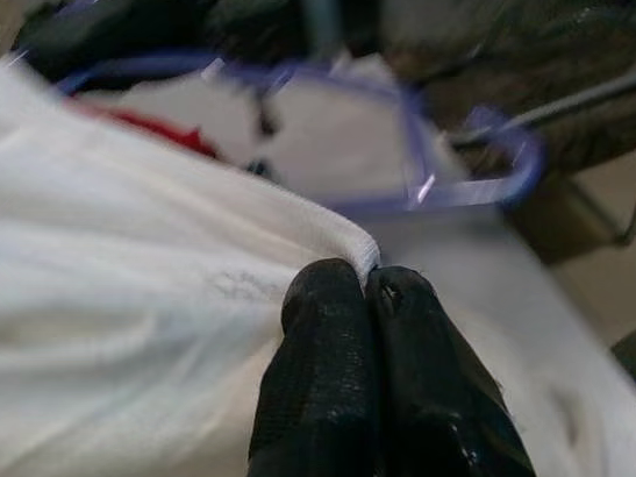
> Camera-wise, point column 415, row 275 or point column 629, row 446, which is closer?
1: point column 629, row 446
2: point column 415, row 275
2
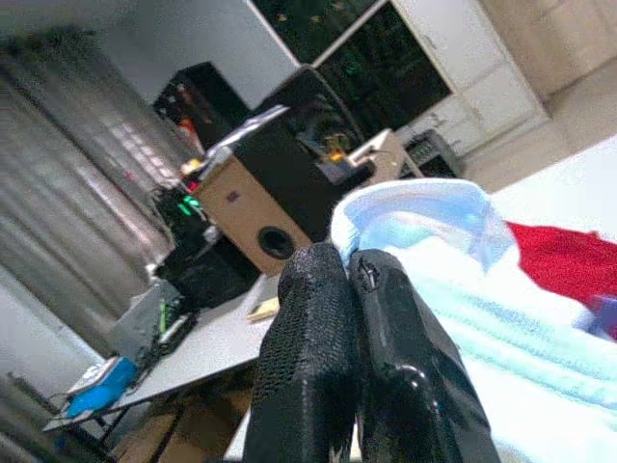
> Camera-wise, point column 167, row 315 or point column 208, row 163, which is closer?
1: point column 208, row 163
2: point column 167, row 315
1
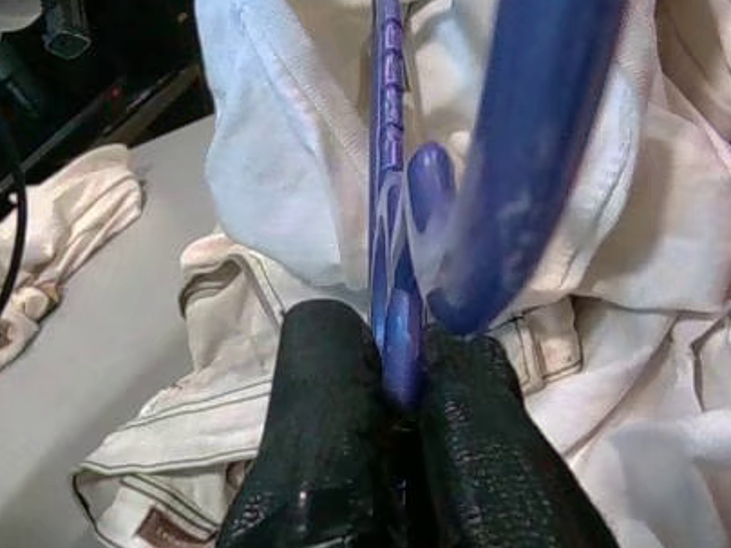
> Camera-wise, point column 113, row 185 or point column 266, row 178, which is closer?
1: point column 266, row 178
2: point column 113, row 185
1
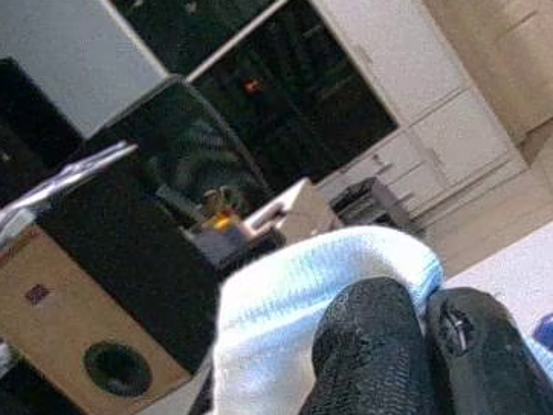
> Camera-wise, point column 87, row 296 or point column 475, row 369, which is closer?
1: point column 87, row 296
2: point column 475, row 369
2
